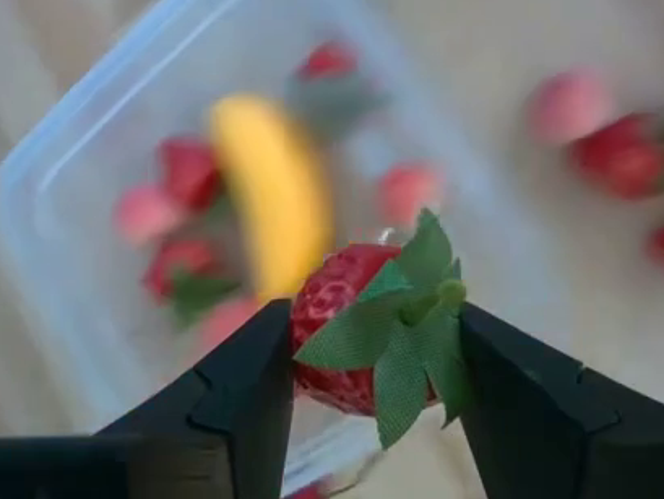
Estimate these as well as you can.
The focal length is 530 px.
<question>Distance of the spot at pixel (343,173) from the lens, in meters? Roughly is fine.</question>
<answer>0.24 meters</answer>
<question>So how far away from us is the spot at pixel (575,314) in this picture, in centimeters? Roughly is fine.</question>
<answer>21 centimeters</answer>
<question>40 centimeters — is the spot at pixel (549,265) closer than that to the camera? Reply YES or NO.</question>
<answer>YES</answer>
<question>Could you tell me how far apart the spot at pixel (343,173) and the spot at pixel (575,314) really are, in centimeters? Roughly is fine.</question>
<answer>11 centimeters</answer>
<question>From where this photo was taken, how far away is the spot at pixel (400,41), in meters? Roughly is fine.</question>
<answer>0.23 meters</answer>
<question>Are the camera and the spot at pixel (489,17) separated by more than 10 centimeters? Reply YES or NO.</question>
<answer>YES</answer>
